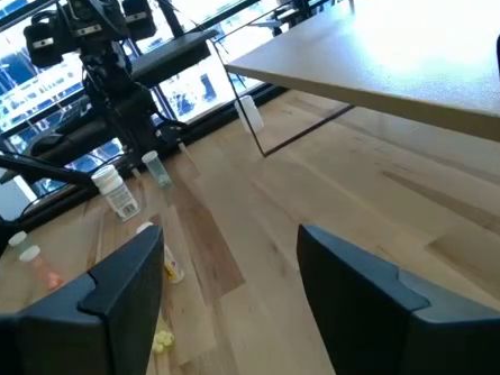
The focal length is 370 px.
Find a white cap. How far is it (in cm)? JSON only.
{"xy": [18, 238], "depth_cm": 55.9}
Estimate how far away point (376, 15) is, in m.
0.339
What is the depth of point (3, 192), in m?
0.777
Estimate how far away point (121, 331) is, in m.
0.065
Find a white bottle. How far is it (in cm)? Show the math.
Position in the image: (108, 181)
Endpoints: (100, 169), (131, 215)
Apparent size = sqrt((131 - 100)^2 + (215 - 169)^2) = 55 px
Actual size ≈ 8.8 cm
Depth = focal length * actual size / apparent size = 370 * 8.8 / 55 = 59.2 cm
